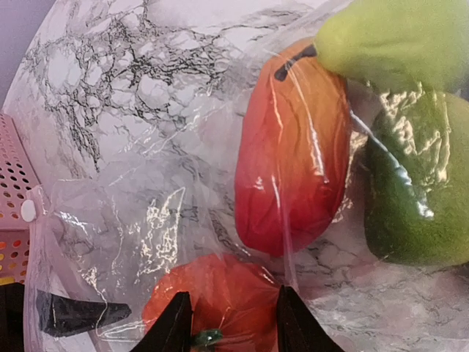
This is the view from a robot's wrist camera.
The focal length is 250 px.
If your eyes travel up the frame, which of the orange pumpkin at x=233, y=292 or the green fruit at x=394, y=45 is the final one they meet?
the green fruit
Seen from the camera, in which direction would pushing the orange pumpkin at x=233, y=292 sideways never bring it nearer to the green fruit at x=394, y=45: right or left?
left
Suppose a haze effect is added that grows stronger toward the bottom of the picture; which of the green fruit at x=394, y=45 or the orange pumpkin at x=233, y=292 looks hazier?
the orange pumpkin
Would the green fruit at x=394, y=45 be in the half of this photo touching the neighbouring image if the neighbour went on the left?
no
